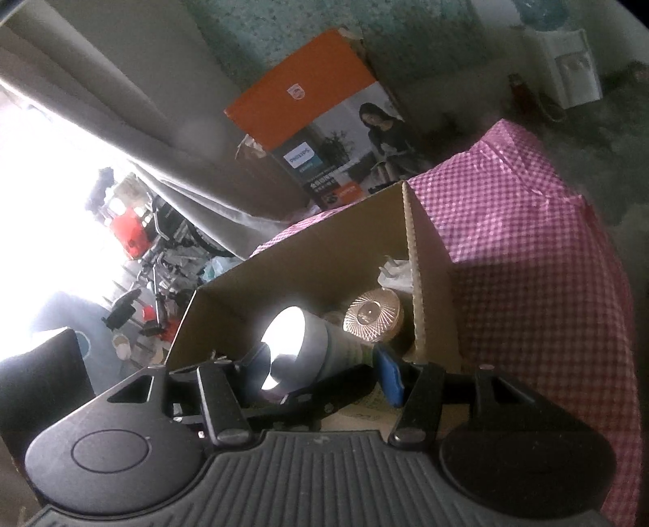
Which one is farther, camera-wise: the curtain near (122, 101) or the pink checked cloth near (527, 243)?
The curtain, by depth.

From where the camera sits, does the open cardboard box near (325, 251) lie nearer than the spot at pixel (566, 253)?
no

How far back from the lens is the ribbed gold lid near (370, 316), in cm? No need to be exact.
Approximately 25cm.

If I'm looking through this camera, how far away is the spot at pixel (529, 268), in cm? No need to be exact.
Depth: 22cm.

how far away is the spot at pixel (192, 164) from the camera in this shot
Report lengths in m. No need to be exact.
Maybe 1.09m.

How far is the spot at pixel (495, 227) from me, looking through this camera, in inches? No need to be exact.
Maybe 11in.

